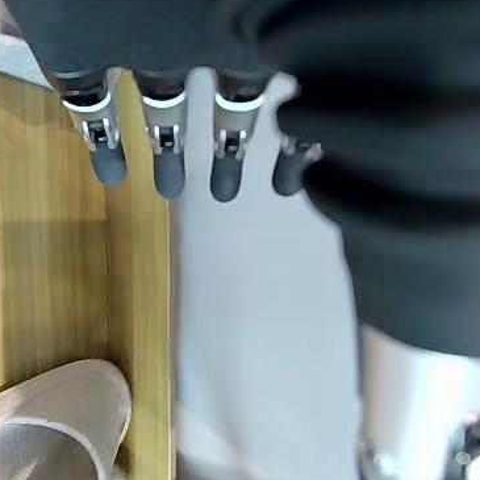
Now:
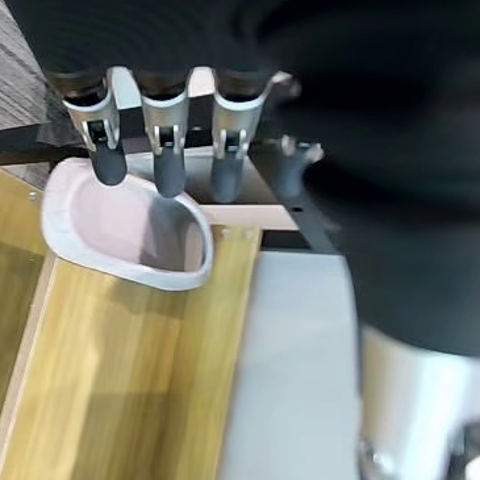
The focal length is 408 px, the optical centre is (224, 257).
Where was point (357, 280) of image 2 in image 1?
on the gripper
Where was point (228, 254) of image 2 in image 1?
hidden
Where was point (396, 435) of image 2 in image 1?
on the gripper
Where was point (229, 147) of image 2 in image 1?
on the gripper
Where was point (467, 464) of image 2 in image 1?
on the gripper
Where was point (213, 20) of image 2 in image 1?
on the gripper
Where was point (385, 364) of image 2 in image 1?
on the gripper
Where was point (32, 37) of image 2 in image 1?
on the gripper
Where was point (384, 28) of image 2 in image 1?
on the gripper
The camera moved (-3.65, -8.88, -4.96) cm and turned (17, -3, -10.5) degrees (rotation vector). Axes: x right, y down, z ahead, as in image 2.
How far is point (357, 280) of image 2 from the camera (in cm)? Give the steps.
Same point in image 1: it moves with the camera, so can't triangulate
Depth ≈ 7.0 cm
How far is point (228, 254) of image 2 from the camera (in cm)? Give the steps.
Same point in image 1: hidden, so can't triangulate
Depth ≈ 45.9 cm
